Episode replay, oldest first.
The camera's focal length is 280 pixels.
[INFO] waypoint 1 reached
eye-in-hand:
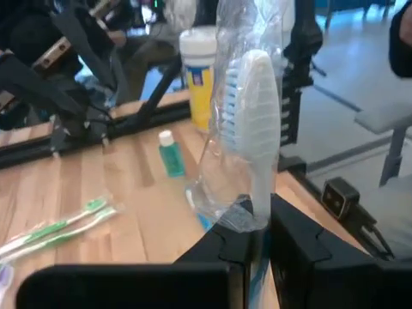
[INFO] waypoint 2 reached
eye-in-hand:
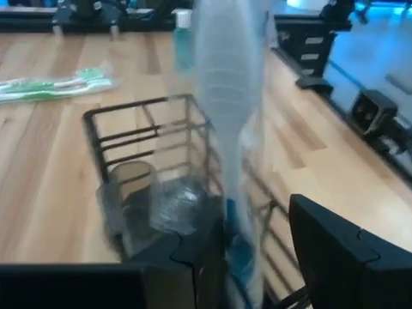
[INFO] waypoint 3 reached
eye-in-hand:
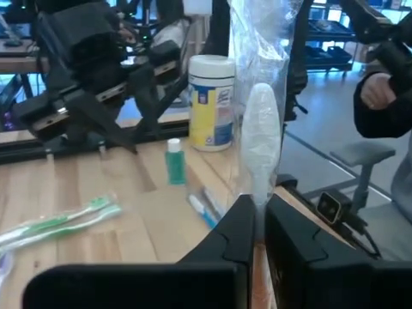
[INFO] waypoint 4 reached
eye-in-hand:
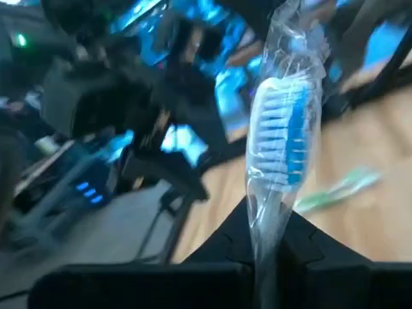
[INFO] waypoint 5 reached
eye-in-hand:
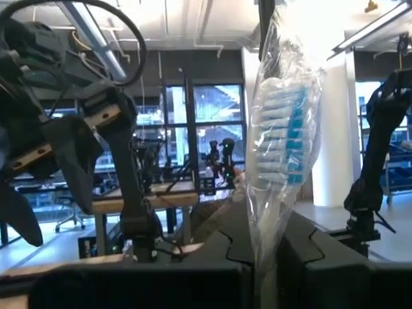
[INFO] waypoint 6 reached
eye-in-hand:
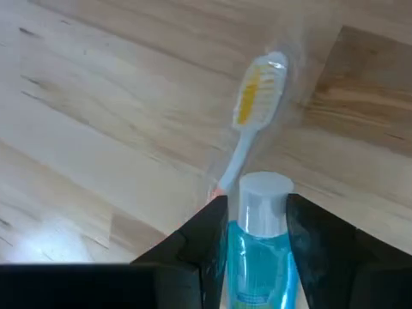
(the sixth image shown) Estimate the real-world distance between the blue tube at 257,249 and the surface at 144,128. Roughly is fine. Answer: 8 cm
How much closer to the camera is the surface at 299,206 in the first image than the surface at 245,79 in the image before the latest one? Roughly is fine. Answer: 459 cm
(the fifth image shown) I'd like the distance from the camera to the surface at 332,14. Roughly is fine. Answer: 362 cm
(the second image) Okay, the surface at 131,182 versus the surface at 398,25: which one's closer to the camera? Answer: the surface at 131,182
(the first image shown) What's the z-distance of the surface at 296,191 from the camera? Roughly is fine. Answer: 46 cm
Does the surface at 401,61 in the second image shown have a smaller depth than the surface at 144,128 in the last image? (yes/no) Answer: no
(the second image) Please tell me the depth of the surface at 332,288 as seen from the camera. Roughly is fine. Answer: 7 cm
